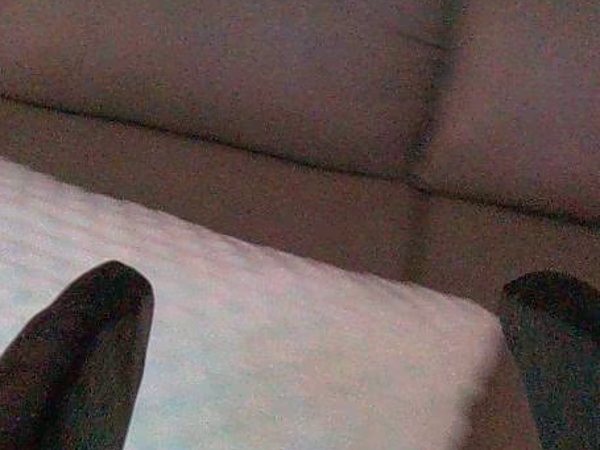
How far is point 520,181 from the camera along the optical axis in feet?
1.617

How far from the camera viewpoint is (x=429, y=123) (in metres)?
0.510

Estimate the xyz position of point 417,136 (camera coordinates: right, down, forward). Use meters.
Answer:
(0.112, -0.084, 0.514)

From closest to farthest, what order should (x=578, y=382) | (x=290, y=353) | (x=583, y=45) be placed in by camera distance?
(x=578, y=382), (x=290, y=353), (x=583, y=45)

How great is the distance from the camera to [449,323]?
0.297 meters

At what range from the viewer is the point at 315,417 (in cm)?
23.9

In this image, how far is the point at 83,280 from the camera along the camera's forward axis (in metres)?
0.091

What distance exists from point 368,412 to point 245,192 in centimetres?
27.8

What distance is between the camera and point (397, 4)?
1.577 ft

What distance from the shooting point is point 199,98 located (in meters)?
0.521

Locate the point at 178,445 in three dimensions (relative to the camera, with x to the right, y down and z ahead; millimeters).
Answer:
(-52, 95, 222)

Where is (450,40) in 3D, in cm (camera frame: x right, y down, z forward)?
(13.5, -16.5, 48.8)

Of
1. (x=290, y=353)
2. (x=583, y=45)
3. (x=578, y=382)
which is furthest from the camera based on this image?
(x=583, y=45)

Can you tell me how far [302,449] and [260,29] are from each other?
0.386 meters

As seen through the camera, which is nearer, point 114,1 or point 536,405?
point 536,405

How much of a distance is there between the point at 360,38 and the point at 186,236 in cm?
27.4

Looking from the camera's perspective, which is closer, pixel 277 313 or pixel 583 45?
pixel 277 313

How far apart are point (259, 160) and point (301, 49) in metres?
0.109

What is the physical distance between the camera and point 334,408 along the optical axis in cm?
24.5

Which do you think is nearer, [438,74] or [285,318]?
[285,318]

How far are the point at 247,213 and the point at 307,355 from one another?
8.74 inches

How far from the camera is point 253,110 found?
1.694ft

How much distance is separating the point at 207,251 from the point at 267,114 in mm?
240
